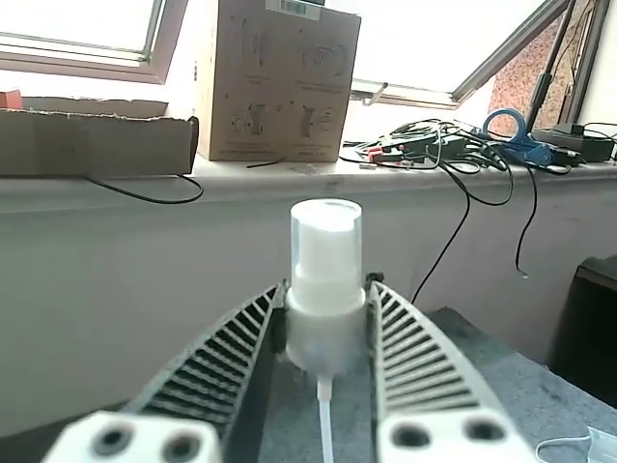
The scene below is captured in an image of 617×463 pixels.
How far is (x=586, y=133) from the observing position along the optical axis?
1092mm

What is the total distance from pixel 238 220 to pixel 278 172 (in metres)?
0.073

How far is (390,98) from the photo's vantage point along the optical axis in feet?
3.987

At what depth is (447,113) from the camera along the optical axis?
4.493ft

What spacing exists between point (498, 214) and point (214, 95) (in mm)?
572

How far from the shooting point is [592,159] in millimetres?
1032

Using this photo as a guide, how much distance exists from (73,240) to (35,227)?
34mm

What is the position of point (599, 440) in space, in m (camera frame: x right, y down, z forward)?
(0.334, 0.239, 0.497)

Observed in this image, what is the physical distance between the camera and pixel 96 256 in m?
0.430

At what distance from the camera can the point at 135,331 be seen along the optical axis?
0.478 metres

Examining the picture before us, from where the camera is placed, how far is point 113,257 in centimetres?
43.9

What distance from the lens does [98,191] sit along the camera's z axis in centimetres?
38.0

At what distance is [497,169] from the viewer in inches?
29.13

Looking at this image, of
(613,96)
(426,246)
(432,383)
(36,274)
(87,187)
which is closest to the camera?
(432,383)

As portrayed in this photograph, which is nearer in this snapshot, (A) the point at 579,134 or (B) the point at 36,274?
(B) the point at 36,274

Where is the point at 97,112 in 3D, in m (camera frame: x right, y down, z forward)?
(-0.210, -0.118, 0.435)

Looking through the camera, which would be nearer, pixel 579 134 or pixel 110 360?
pixel 110 360

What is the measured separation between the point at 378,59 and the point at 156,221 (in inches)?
33.65

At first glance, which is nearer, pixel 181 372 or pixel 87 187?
pixel 181 372

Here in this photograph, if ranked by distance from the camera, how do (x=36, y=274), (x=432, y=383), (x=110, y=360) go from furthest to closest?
(x=110, y=360), (x=36, y=274), (x=432, y=383)

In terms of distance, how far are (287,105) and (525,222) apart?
1.944 feet

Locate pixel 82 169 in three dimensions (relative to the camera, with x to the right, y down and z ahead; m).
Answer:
(-0.186, -0.051, 0.361)

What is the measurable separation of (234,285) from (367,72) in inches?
31.43
